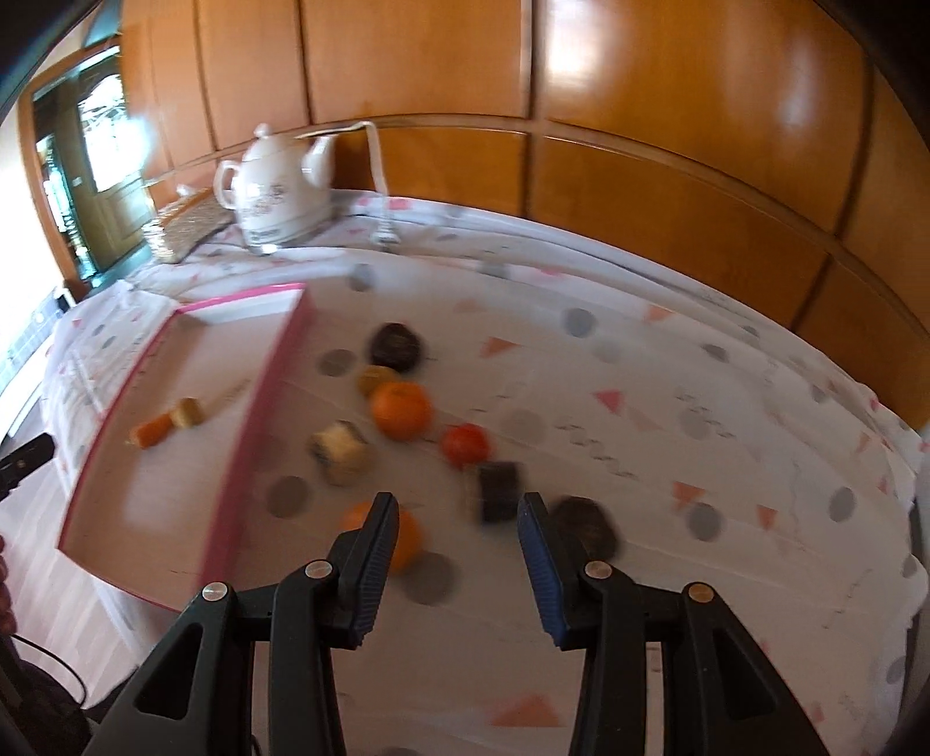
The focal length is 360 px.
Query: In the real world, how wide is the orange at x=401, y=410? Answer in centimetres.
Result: 3.7 centimeters
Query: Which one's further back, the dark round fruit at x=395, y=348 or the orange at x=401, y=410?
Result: The dark round fruit
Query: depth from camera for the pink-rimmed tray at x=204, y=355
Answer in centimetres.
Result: 29.5 centimeters
